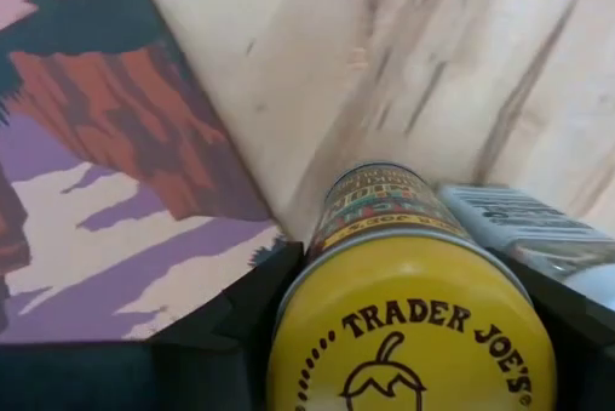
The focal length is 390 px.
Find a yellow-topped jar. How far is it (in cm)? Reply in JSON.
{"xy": [408, 326], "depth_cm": 6.1}
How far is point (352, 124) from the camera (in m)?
0.177
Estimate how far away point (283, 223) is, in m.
0.186
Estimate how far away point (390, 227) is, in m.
0.074
